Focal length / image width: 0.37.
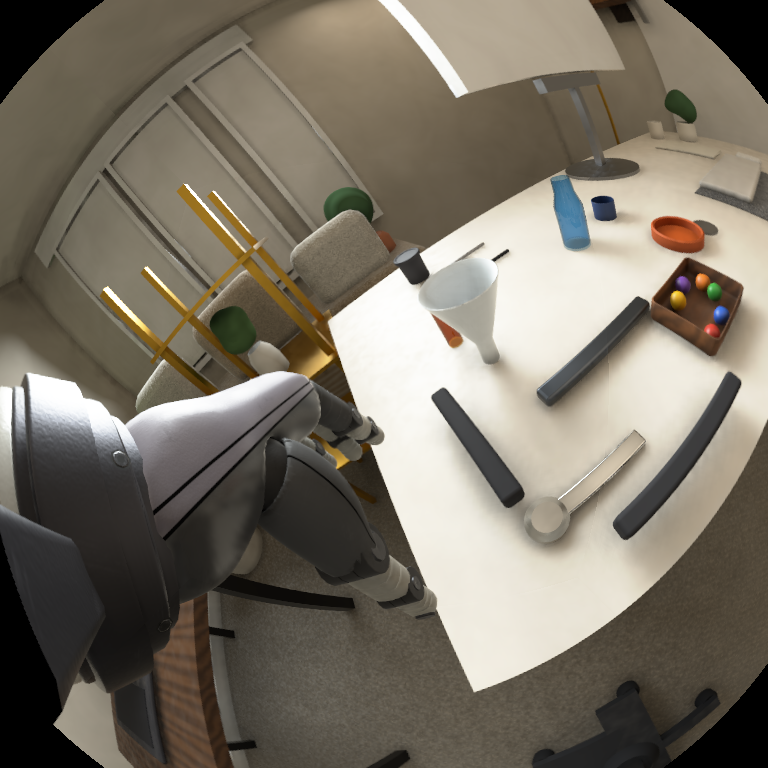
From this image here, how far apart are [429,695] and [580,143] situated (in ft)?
11.460

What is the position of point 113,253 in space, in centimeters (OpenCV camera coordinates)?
(-173.9, -83.9, 111.0)

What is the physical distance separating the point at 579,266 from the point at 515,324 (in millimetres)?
195

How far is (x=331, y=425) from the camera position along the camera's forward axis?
0.489ft

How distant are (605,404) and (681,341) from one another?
0.161 metres

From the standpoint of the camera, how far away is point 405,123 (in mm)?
1291

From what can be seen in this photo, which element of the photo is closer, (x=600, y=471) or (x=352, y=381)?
(x=600, y=471)

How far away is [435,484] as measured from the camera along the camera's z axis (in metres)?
0.337

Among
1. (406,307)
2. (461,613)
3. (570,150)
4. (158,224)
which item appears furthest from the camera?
(570,150)

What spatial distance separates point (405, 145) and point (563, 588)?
209.9 cm

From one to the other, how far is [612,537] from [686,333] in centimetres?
27.7

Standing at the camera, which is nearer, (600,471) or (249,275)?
(600,471)

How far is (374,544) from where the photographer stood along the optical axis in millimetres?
88

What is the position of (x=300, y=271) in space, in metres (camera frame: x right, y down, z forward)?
(-0.366, -0.493, 1.153)

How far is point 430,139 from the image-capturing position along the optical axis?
1.388 metres

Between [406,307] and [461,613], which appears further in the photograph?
[406,307]

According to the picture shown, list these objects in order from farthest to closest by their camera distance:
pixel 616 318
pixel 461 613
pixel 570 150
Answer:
1. pixel 570 150
2. pixel 616 318
3. pixel 461 613

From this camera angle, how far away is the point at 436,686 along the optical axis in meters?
0.567

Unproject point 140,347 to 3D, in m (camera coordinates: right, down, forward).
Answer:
(-1.717, -0.257, 1.495)

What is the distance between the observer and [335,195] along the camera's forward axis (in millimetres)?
1106

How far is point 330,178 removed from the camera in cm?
137.2

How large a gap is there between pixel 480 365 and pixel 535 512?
0.788 feet

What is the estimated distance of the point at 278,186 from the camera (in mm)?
1297
